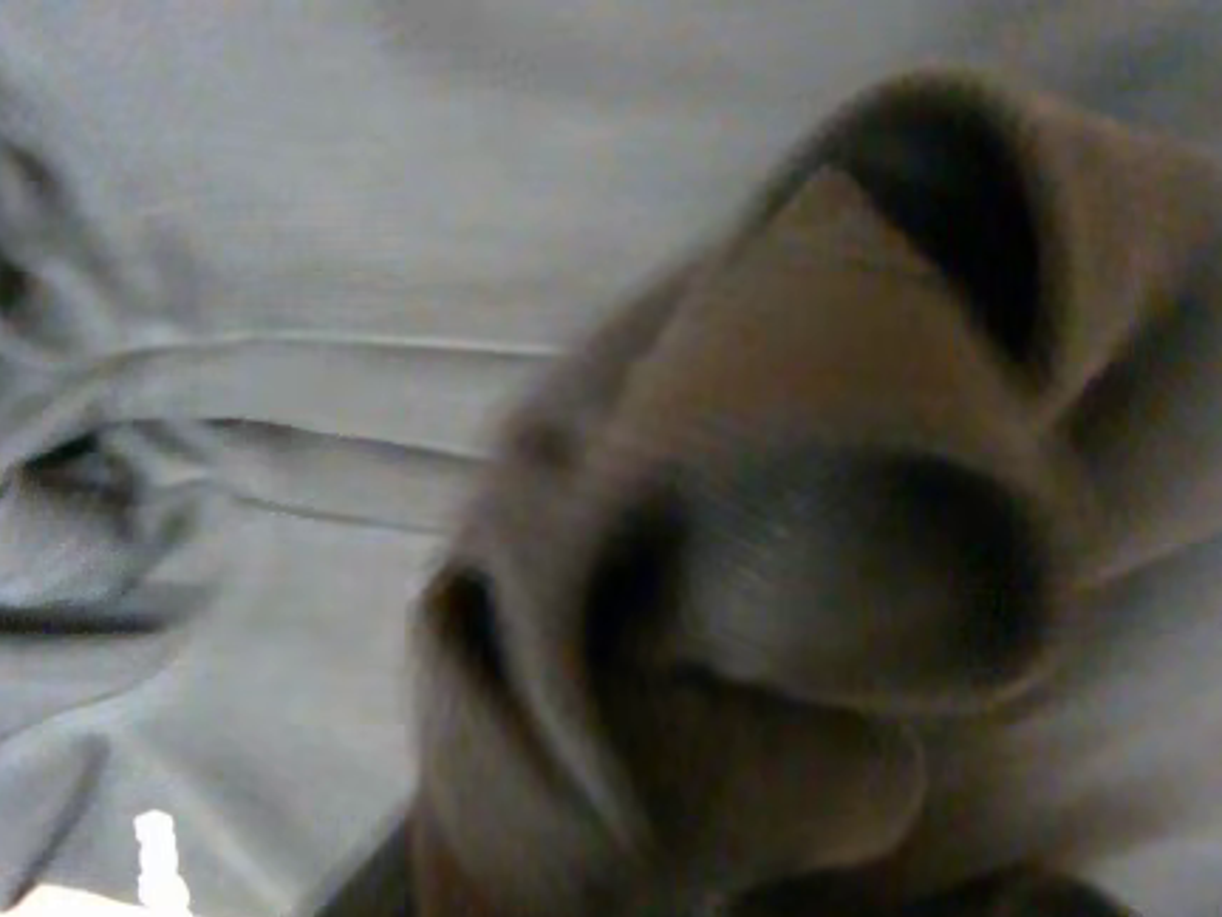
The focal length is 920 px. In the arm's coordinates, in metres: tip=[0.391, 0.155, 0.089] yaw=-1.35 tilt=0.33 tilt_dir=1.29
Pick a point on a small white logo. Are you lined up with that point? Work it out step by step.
Small white logo: at (154, 825)
Spot straight below the gripper: (575, 842)
Gap right in the image ≈ -0.140 m
Gap up in the image ≈ -0.083 m
Image right, in the arm's axes = (cos(yaw), sin(yaw)) = (cos(-1.35), sin(-1.35)) = (0.219, -0.976)
Image up, in the arm's axes = (-sin(yaw), cos(yaw)) = (0.976, 0.219)
Move = gap right × image right + gap up × image up = -0.140 × (0.219, -0.976) + (-0.083) × (0.976, 0.219) = (-0.112, 0.118) m
Target = tip + move = (0.391, 0.155) + (-0.112, 0.118) = (0.279, 0.273) m
Length of the move = √((-0.112)² + 0.118²) = 0.163 m
Lined up (within 0.02 m)? 0.163 ≥ 0.02, so no
